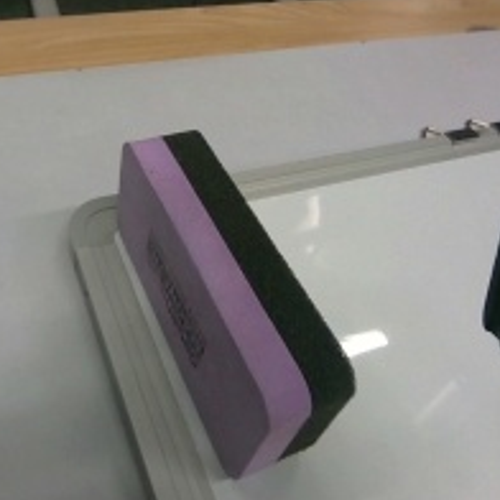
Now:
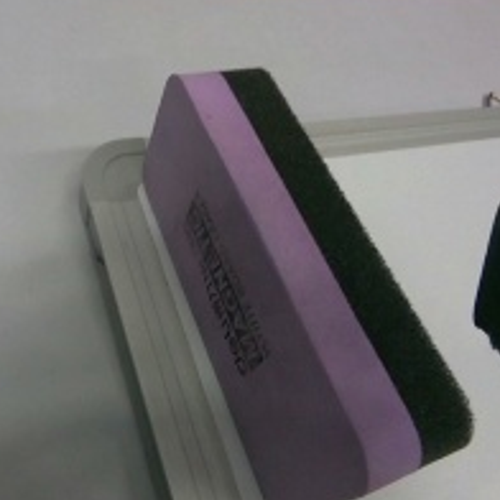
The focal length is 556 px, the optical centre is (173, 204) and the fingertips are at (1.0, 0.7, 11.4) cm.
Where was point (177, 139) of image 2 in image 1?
[134, 192]
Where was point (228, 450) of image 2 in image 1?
[191, 431]
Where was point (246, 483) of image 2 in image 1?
[206, 456]
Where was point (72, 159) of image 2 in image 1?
[63, 217]
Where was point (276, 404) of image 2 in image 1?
[216, 383]
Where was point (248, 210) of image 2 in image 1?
[181, 237]
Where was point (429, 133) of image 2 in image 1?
[366, 167]
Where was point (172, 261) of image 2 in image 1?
[143, 289]
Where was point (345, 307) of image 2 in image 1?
[253, 299]
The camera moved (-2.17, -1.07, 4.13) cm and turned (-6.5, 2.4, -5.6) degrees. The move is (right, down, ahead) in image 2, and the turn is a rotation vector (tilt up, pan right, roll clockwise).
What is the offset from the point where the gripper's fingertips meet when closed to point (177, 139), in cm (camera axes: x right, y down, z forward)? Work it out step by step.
In image 1: (134, 192)
Lens distortion: small
Corrected for the turn = (134, 192) rotated by (6.5, -2.4, 5.6) degrees = (115, 123)
Disparity in x = 115 − 177 = -62 px
Pixels from centre = 115 − 173 = -58 px
Depth = (focal length × move right − pixels from centre × move ahead) / disparity = (556 × (-2.17) − (-58) × 4.13) / (-62) = (-1206.52 − (-239.54)) / (-62) = -966.98 / (-62) = 15.6 cm
Right of the camera = (x − centre x) × depth / focal length = (177 − 173) × 15.6 / 556 = 0.1 cm
Down from the camera = (y − centre y) × depth / focal length = (139 − 204) × 15.6 / 556 = -1.8 cm
Offset = (right, down, depth) − fingertips = (0.1, -1.8, 15.6) − (1.0, 0.7, 11.4) = (-0.9, -2.5, 4.2) cm
If I closed now, would that point be between the fingertips? no
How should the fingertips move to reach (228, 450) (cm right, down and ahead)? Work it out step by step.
In image 1: (191, 431)
Lens distortion: small
Corrected for the turn = (191, 431) rotated by (6.5, -2.4, 5.6) degrees = (149, 360)
Disparity in y = 360 − 450 = -90 px
Pixels from centre = 360 − 204 = 156 px
Depth = (focal length × move down − pixels from centre × move ahead) / disparity = (556 × (-1.07) − 156 × 4.13) / (-90) = (-594.92 − 644.28) / (-90) = -1239.2 / (-90) = 13.8 cm
Right of the camera = (x − centre x) × depth / focal length = (228 − 173) × 13.8 / 556 = 1.4 cm
Down from the camera = (y − centre y) × depth / focal length = (450 − 204) × 13.8 / 556 = 6.1 cm
Offset = (right, down, depth) − fingertips = (1.4, 6.1, 13.8) − (1.0, 0.7, 11.4) = (0.4, 5.4, 2.4) cm
If I closed now, would that point be between the fingertips? no
